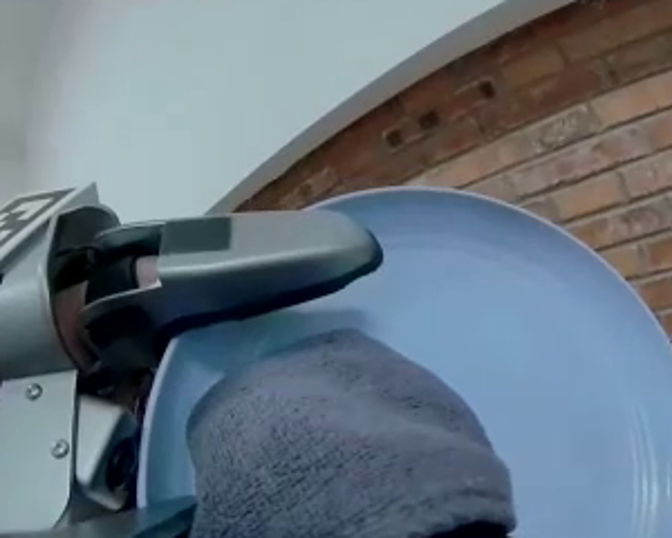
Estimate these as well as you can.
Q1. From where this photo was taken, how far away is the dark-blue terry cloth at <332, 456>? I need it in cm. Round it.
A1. 7

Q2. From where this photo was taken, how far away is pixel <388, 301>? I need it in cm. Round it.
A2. 17

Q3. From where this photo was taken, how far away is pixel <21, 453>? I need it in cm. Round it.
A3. 6

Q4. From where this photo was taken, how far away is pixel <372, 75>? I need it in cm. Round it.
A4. 57

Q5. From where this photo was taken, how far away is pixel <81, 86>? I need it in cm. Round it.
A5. 122

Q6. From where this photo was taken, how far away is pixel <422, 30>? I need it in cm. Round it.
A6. 51

